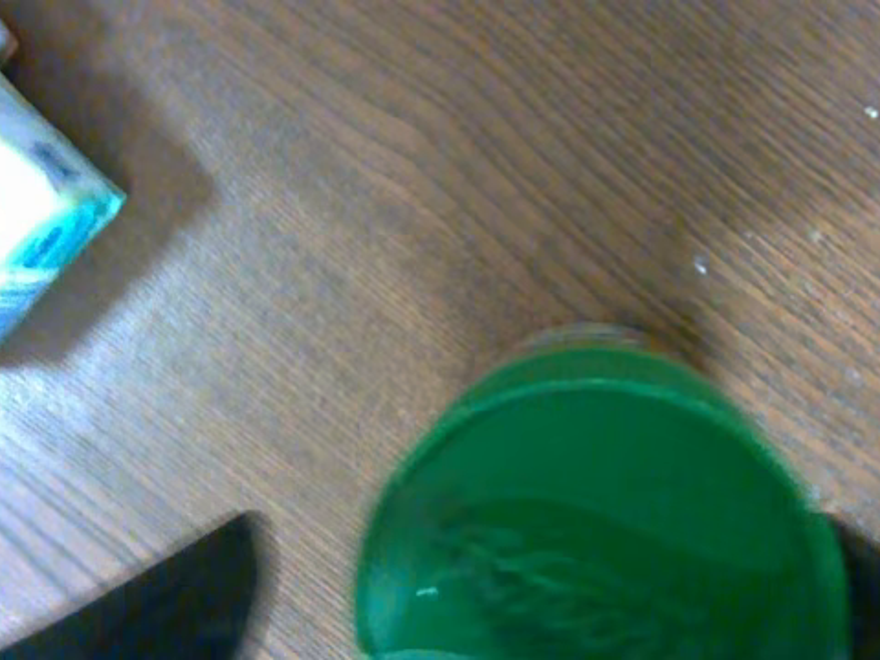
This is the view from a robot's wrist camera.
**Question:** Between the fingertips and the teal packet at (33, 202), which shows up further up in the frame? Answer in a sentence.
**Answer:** The teal packet at (33, 202) is further up in the frame.

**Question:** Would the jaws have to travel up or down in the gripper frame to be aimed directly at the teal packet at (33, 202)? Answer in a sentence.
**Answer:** In the gripper frame, the vertical direction toward the teal packet at (33, 202) is up.

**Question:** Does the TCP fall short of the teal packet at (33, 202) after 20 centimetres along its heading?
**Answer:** Nope.

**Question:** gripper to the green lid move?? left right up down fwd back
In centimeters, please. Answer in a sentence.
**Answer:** In the end effector's own frame, reaching the green lid takes a move of 0.9 centimetres right, 1.7 centimetres up and 1.4 centimetres back.

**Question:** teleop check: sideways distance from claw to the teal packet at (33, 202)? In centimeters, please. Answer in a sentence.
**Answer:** Measured left/right from the fingertips, the teal packet at (33, 202) sits 12.2 centimetres left.

